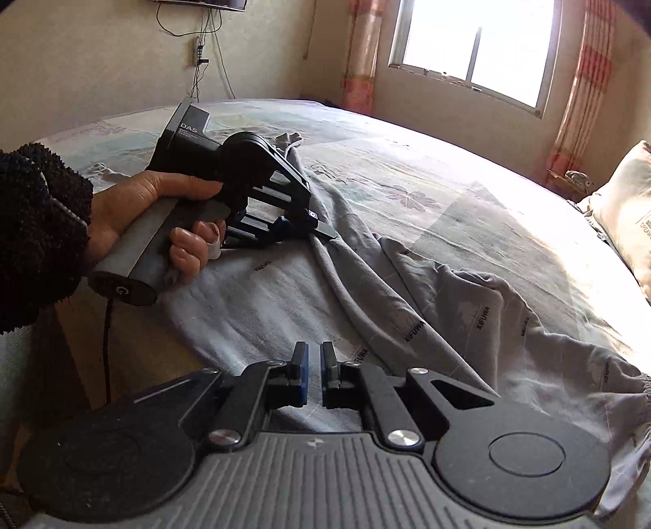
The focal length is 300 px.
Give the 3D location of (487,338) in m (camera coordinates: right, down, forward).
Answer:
(0.129, 0.045, 0.199)

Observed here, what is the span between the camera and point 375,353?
0.207m

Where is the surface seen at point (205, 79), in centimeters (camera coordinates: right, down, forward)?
(-75.9, -137.2, 164.5)

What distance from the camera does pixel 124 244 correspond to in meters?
0.158

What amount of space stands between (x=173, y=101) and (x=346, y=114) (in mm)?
1132

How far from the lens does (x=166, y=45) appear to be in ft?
4.129

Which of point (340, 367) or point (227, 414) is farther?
point (340, 367)

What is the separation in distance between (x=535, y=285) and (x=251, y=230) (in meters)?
0.363

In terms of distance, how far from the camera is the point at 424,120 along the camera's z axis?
2.228 metres

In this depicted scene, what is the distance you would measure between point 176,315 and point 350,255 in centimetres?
15.7

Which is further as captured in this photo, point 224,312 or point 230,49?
point 230,49

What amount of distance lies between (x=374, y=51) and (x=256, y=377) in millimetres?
2880

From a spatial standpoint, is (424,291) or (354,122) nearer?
(424,291)

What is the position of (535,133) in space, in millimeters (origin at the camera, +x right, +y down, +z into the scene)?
(1740, -1156, 1721)

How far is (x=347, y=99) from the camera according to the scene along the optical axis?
2.348 metres

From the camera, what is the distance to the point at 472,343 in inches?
8.00

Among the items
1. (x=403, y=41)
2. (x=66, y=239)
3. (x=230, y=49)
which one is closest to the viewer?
(x=66, y=239)

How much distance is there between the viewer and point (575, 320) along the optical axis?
28.2 centimetres

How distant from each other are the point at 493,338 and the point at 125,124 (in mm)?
1103

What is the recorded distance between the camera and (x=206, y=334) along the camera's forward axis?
19.7 centimetres

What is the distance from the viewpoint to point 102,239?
0.154 m

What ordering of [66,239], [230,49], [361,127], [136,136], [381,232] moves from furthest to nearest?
[230,49]
[361,127]
[136,136]
[381,232]
[66,239]

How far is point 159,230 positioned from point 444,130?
262.3 cm
